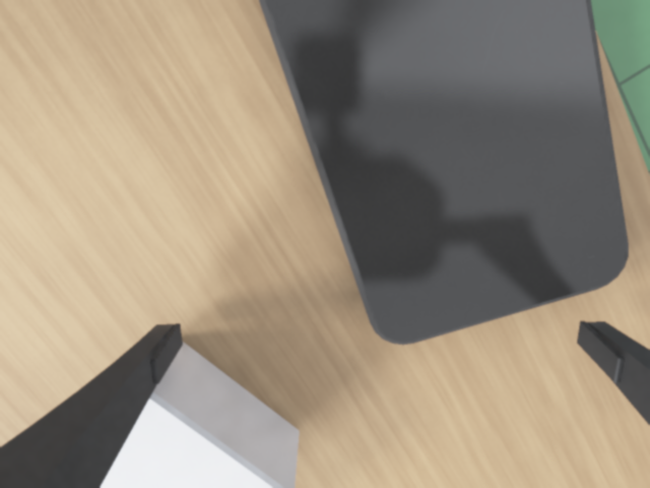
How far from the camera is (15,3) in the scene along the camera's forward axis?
12.0cm

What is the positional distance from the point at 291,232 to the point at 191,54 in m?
0.053

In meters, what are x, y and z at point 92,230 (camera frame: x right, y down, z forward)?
(-0.066, -0.004, 0.138)

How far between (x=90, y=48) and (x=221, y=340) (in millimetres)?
87

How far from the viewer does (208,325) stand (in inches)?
5.81

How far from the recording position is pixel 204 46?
0.123m

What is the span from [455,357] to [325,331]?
1.61 inches

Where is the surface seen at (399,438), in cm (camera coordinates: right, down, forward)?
(2.4, 6.4, 16.0)

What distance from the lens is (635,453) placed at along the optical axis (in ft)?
0.531

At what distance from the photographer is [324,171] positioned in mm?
125

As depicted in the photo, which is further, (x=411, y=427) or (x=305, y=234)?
(x=411, y=427)

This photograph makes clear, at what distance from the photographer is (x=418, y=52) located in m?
0.116

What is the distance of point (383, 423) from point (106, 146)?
11.7 centimetres

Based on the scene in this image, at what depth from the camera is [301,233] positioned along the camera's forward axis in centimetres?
13.9

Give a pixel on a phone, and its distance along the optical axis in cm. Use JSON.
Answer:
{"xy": [457, 153], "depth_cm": 12.3}

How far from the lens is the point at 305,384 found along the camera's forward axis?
0.154 meters

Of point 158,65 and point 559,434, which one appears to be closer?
point 158,65
